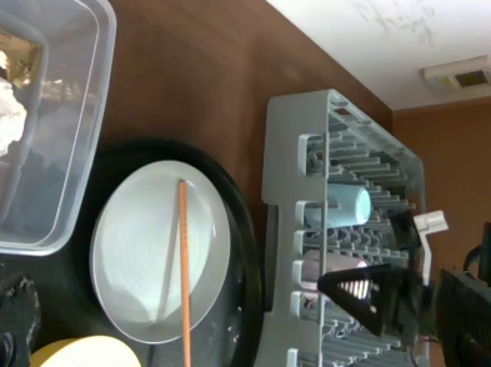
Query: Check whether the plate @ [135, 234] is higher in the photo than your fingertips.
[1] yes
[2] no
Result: [1]
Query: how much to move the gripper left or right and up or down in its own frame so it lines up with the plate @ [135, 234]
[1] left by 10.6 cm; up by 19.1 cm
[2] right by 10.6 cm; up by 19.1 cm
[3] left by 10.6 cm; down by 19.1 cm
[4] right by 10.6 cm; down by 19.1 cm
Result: [3]
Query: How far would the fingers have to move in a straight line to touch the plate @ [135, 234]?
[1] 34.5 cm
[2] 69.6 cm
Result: [1]
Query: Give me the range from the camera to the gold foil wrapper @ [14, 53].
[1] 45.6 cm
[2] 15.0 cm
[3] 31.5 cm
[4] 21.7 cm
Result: [3]
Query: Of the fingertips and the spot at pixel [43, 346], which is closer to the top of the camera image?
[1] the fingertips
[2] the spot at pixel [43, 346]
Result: [1]
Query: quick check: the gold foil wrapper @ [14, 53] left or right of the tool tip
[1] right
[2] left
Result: [2]
